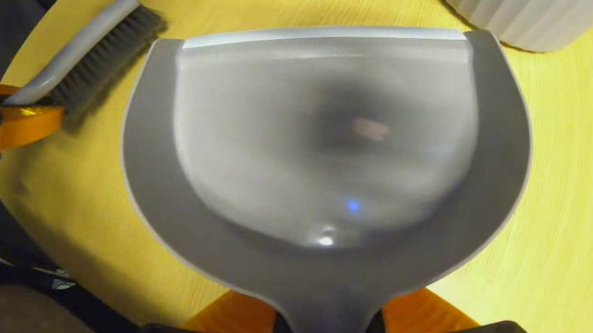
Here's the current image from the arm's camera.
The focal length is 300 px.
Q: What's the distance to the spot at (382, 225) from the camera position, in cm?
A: 15.1 cm.
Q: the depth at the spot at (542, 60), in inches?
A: 7.7 in.
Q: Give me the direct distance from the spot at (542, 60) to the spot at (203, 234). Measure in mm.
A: 327 mm.
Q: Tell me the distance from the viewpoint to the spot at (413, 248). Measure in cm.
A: 13.1 cm.
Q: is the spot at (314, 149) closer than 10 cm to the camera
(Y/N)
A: N.
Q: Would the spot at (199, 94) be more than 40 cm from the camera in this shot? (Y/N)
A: N.
